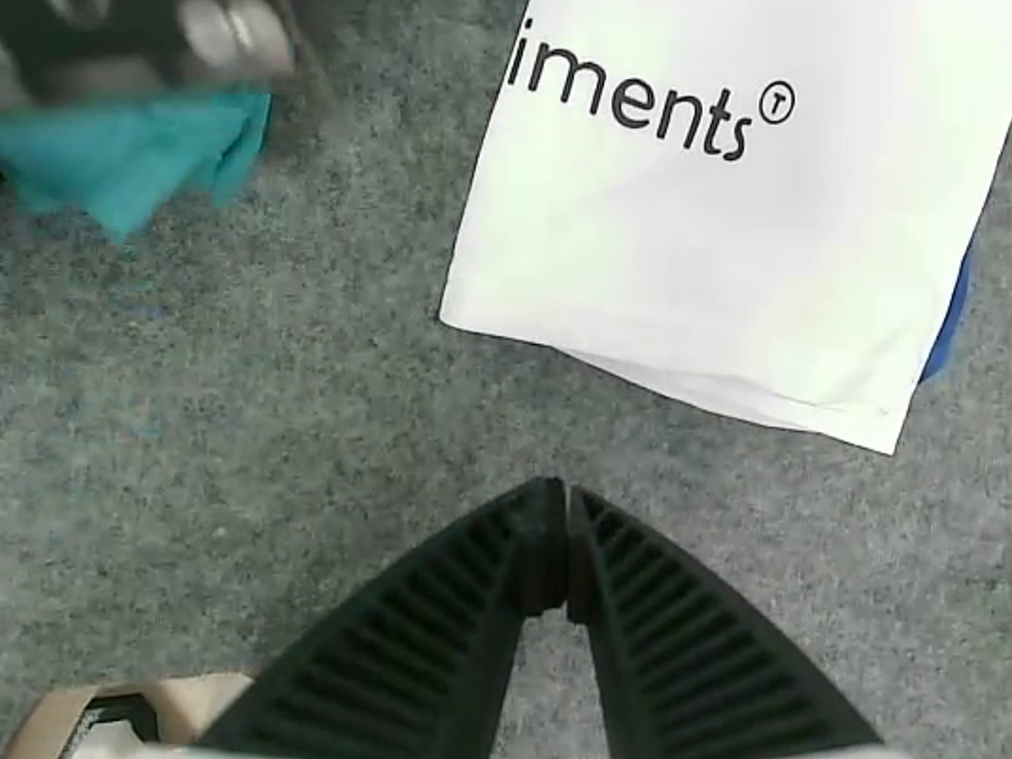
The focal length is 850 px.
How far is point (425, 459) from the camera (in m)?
0.262
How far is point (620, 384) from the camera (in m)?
0.274
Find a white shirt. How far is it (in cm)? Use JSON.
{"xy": [758, 199], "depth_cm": 24.4}
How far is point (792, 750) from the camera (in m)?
0.081
